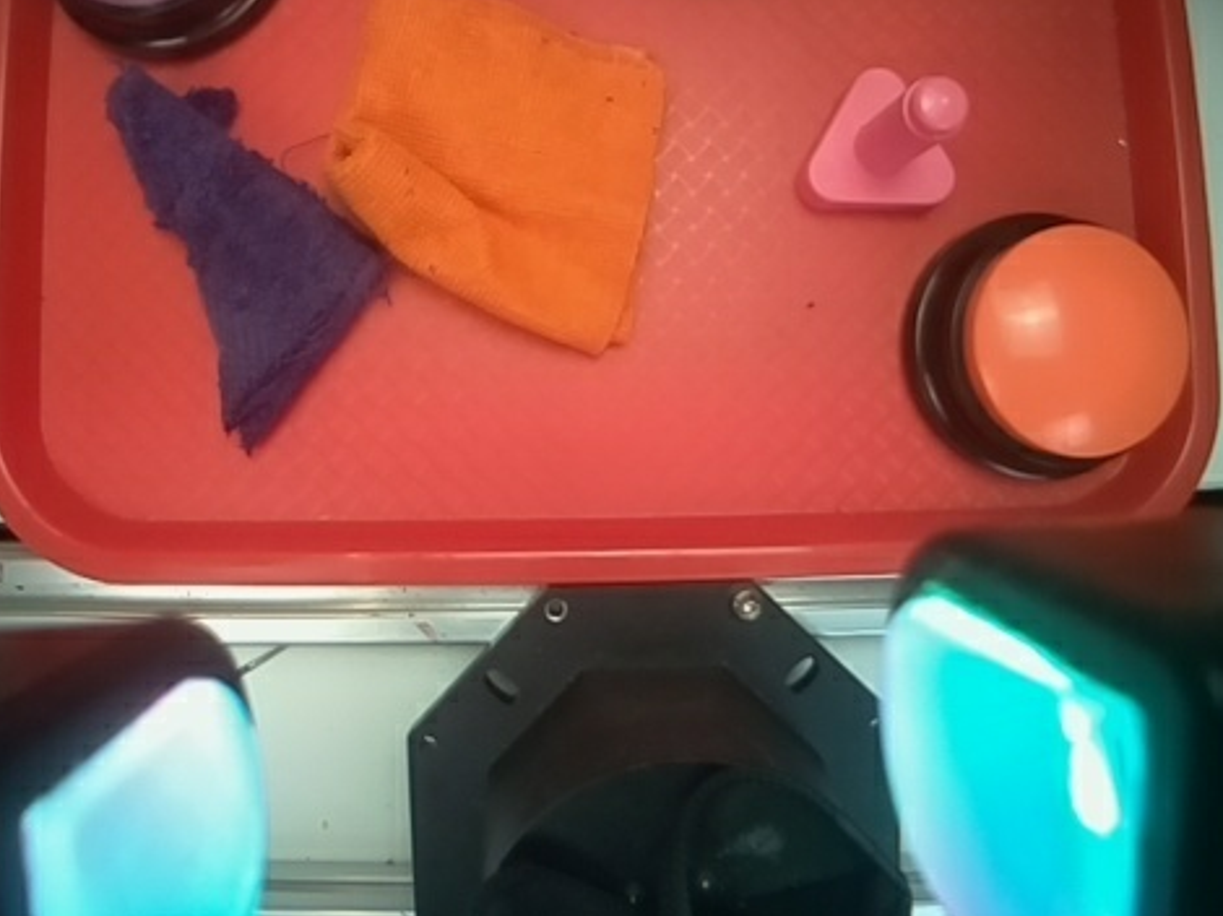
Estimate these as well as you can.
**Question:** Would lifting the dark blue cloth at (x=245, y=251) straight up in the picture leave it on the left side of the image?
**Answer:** yes

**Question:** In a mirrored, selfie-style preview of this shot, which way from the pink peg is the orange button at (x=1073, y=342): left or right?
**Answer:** left

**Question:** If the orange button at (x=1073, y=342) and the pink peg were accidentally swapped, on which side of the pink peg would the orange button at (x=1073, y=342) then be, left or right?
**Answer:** left

